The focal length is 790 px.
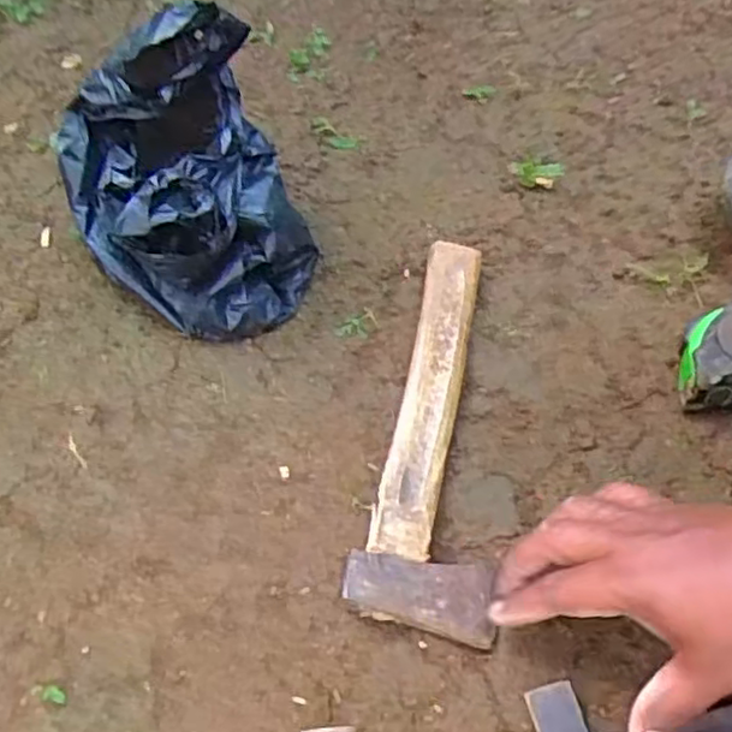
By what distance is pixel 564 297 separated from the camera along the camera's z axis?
1.884 feet

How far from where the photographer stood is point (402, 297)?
0.584 meters

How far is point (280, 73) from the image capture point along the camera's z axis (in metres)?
0.743

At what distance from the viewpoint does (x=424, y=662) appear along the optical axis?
444 millimetres

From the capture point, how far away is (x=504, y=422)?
52.3 centimetres

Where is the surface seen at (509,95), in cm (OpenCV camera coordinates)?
(12.7, -24.0, 70.0)

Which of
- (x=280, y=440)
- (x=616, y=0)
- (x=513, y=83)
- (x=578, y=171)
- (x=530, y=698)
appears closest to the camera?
(x=530, y=698)

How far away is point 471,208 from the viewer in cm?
62.6

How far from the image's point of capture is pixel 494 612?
1.399 ft

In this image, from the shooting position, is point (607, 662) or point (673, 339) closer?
point (607, 662)

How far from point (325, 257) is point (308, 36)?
11.34 inches

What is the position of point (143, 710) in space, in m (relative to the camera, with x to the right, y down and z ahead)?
(-0.122, 0.190, 0.434)

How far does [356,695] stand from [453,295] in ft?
0.891

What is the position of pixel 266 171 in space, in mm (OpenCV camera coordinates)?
(-69, -135, 546)

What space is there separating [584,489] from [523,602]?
4.29 inches

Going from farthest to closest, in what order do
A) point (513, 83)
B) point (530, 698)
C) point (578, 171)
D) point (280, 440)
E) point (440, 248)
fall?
1. point (513, 83)
2. point (578, 171)
3. point (440, 248)
4. point (280, 440)
5. point (530, 698)

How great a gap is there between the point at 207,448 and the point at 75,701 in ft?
0.547

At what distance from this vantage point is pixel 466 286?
22.03 inches

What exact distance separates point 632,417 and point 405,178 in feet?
0.885

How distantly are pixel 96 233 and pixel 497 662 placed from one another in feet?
1.266

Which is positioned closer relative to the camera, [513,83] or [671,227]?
[671,227]

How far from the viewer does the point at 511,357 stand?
551mm

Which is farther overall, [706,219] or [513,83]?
[513,83]
